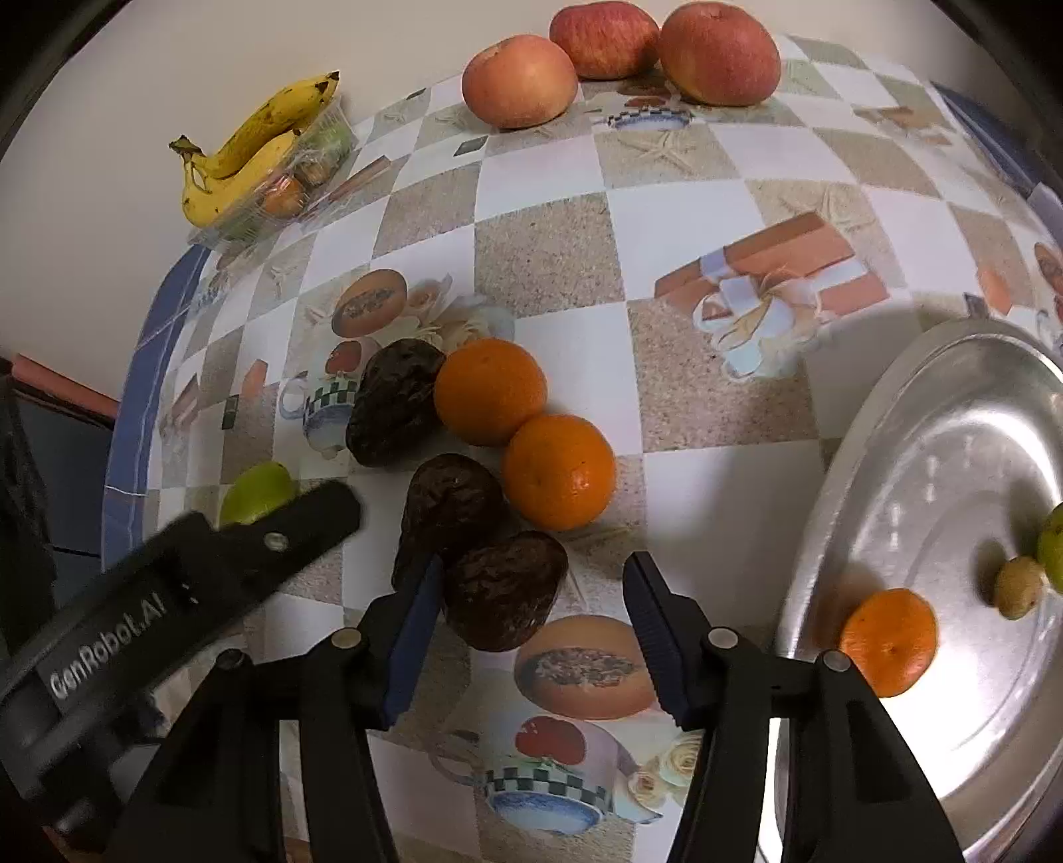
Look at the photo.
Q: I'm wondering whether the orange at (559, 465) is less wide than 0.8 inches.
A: No
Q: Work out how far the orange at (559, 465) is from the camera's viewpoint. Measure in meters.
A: Roughly 0.115 meters.
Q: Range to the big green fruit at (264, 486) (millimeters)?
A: Depth: 162 millimeters.
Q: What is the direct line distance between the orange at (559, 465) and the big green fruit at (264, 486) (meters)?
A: About 0.142 meters apart.
